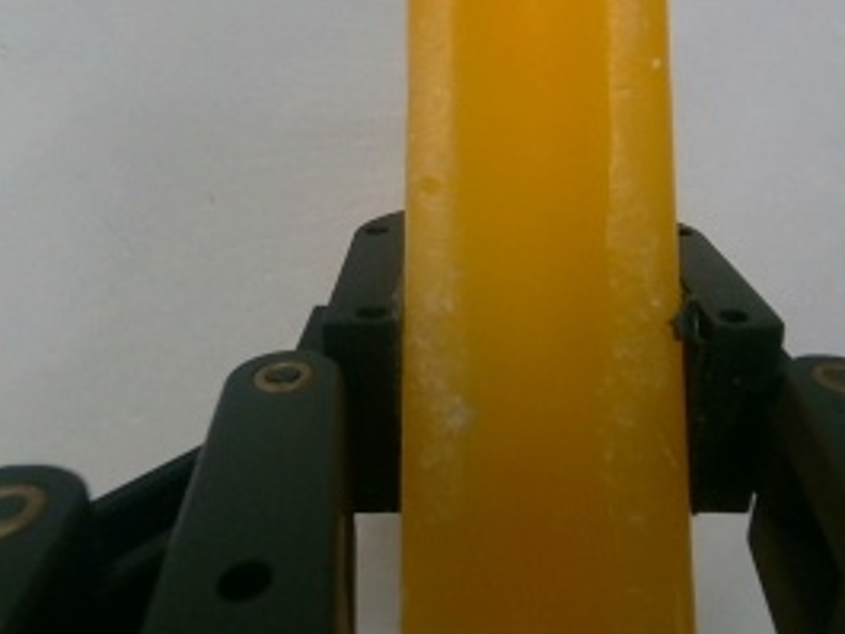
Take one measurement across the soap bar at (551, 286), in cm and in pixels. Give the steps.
Actual span ≈ 3.2 cm
Edges: (406, 286), (677, 286)
Span in pixels = 677 - 406 = 271 px
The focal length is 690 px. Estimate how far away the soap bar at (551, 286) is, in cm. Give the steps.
Depth = focal length × actual span / span in pixels = 690 × 3.2 / 271 = 8.1 cm
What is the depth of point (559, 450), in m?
0.08
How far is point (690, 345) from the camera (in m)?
0.08
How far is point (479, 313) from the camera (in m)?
0.08
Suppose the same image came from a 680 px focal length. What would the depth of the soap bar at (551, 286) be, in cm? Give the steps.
Depth = focal length × actual span / span in pixels = 680 × 3.2 / 271 = 8.0 cm
